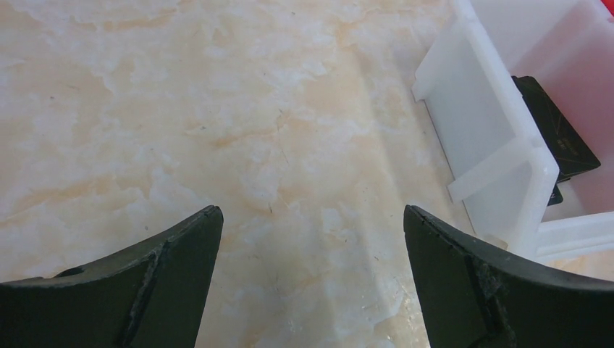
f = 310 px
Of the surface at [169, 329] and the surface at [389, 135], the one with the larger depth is the surface at [389, 135].
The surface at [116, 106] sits 21.9cm from the camera.
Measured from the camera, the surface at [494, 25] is 23.3cm away.
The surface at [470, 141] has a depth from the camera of 21.1cm.
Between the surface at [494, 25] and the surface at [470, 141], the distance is 9.7cm.
